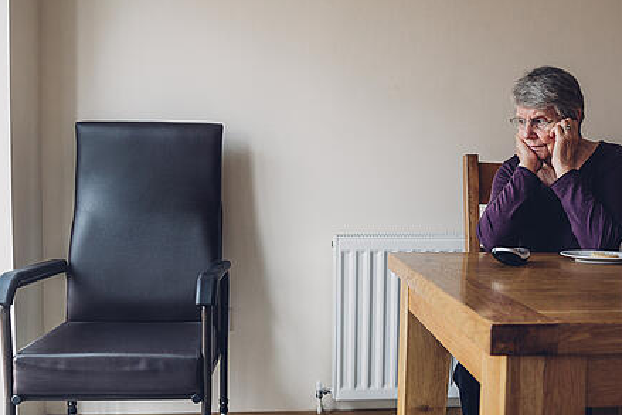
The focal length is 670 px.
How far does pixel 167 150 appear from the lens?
86.5 inches

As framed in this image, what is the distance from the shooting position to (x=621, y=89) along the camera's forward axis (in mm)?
2449

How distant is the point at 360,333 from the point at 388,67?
3.13ft

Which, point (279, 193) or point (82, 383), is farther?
point (279, 193)

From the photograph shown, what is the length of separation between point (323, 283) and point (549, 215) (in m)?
0.87

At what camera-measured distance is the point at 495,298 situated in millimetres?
1028

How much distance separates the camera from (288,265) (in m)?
2.41

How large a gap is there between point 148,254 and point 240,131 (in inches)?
21.5

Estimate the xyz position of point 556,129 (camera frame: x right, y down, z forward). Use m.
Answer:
(0.66, -0.21, 1.78)

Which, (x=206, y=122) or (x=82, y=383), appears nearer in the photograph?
(x=82, y=383)

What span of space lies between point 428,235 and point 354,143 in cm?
42

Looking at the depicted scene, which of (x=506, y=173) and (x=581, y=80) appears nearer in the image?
(x=506, y=173)

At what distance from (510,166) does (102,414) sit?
1.63 meters

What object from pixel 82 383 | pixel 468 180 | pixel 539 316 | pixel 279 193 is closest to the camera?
pixel 539 316

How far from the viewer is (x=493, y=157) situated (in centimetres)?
244

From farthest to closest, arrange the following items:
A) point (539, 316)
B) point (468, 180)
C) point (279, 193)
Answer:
point (279, 193) → point (468, 180) → point (539, 316)

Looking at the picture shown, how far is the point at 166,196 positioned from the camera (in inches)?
85.8

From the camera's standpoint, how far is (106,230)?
85.4 inches

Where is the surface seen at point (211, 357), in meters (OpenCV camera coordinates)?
(-0.26, 0.40, 1.77)

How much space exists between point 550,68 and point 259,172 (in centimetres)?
105

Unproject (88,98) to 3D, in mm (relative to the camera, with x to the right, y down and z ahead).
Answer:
(-756, -370, 2381)

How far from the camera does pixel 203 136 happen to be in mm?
2206

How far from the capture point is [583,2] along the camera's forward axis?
96.1 inches
